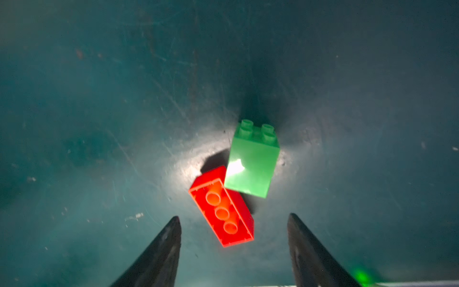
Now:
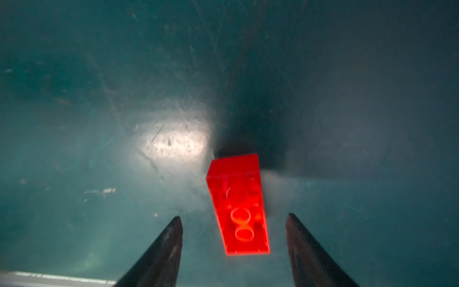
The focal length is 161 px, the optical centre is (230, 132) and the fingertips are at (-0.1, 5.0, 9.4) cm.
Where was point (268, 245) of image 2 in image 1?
[250, 234]
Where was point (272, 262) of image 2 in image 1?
[274, 252]
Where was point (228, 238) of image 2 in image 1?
[220, 233]
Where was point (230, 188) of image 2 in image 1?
[208, 194]
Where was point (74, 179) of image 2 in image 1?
[116, 211]
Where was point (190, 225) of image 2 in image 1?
[200, 231]
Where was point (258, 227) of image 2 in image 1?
[238, 220]
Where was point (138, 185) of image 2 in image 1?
[156, 207]
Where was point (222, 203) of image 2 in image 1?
[206, 206]
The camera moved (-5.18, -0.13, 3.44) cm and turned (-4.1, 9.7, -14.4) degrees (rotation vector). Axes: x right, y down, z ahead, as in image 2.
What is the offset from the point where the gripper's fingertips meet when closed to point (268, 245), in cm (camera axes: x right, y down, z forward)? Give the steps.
In image 1: (250, 234)
Lens distortion: small
With the camera's turn undone = (250, 234) rotated by (4.1, -9.7, 14.4) degrees = (199, 218)
Parallax in x = 199 − 268 = -69 px
Pixels from centre = 199 − 230 = -31 px
Depth = (focal length × move right − pixels from centre × move ahead) / parallax = (161 × (-5.18) − (-31) × 3.44) / (-69) = (-833.98 − (-106.64)) / (-69) = -727.34 / (-69) = 10.5 cm
Right of the camera ≈ 2.5 cm
Down from the camera ≈ 7.0 cm
From the fingertips = (right, down, depth) − fingertips = (2.5, 7.0, 10.5) − (-0.1, 5.0, 9.4) = (2.6, 2.0, 1.1) cm
Is that point where the fingertips would close? no
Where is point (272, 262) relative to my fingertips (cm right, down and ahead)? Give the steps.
In image 1: (274, 252)
Lens distortion: small
With the camera's turn undone = (274, 252) rotated by (4.1, -9.7, 14.4) degrees = (217, 237)
Parallax in x = 217 − 272 = -55 px
Pixels from centre = 217 − 230 = -13 px
Depth = (focal length × move right − pixels from centre × move ahead) / parallax = (161 × (-5.18) − (-13) × 3.44) / (-55) = (-833.98 − (-44.72)) / (-55) = -789.26 / (-55) = 14.4 cm
Right of the camera ≈ 3.7 cm
Down from the camera ≈ 11.0 cm
From the fingertips = (right, down, depth) − fingertips = (3.7, 11.0, 14.4) − (-0.1, 5.0, 9.4) = (3.8, 6.0, 5.0) cm
Is that point where the fingertips would close? no
